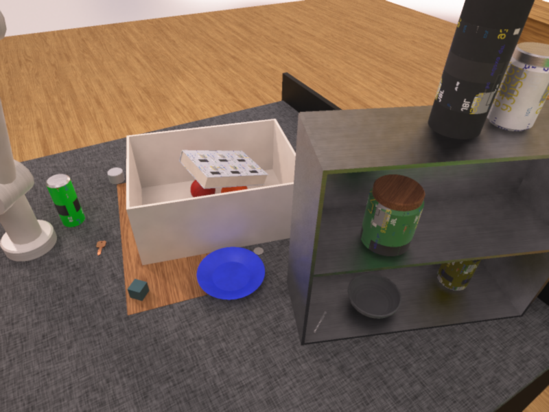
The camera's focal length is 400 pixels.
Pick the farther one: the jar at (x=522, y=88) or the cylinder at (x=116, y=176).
the cylinder
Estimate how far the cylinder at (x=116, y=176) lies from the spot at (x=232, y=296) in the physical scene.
roughly 540 mm
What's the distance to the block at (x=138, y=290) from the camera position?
roughly 822 mm
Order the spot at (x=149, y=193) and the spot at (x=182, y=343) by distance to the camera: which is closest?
the spot at (x=182, y=343)
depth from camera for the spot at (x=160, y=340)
roughly 768 mm
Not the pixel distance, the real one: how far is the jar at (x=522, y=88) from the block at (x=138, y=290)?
roughly 763 mm
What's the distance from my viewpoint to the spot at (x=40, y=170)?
roughly 1184 mm
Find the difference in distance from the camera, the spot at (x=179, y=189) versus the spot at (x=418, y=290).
roughly 258 mm
